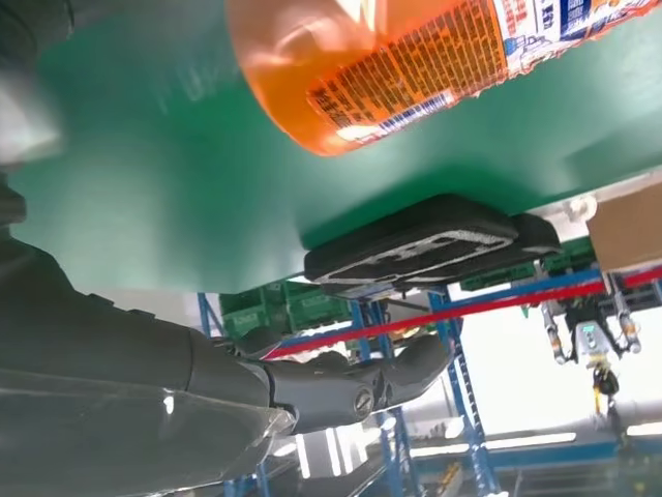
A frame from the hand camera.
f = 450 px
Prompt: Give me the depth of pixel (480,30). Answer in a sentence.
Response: From the lens, pixel (480,30) is about 13.5 cm away.

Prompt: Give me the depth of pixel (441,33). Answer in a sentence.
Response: From the lens, pixel (441,33) is about 13.5 cm away.

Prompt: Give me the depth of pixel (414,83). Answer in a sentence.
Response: From the lens, pixel (414,83) is about 15.1 cm away.

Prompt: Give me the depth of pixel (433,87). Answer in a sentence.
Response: From the lens, pixel (433,87) is about 15.5 cm away.

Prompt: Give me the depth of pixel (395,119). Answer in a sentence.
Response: From the lens, pixel (395,119) is about 17.0 cm away.

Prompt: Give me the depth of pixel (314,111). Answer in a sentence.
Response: From the lens, pixel (314,111) is about 15.5 cm away.

